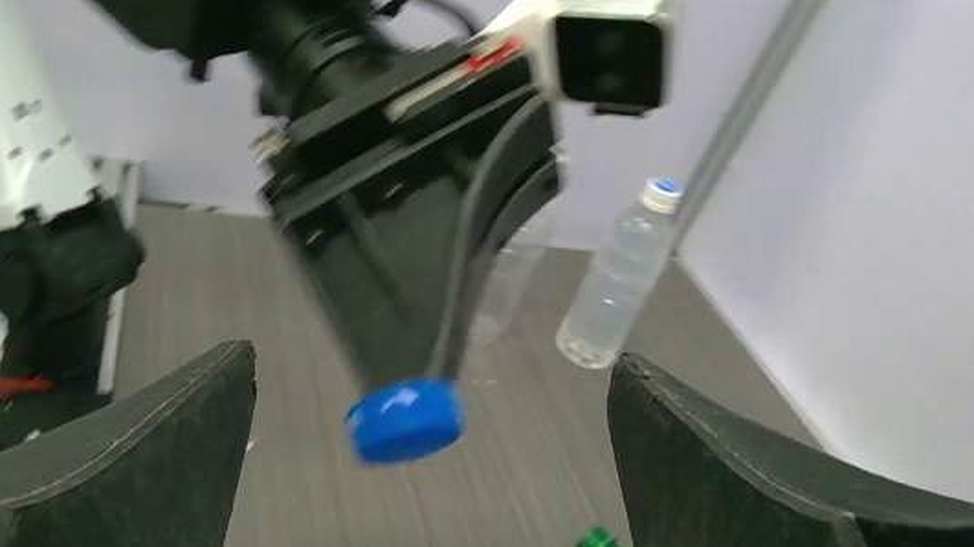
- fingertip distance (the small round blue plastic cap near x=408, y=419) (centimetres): 4
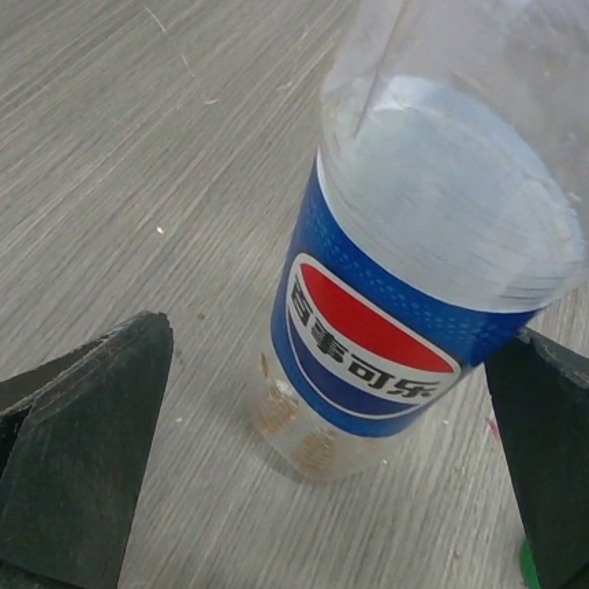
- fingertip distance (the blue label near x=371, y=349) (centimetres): 3
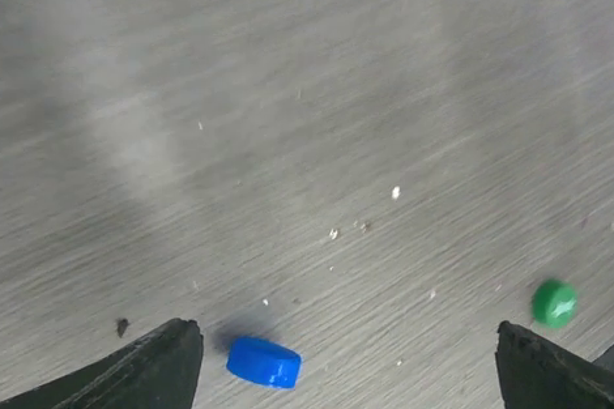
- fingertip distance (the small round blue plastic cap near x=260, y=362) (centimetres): 7
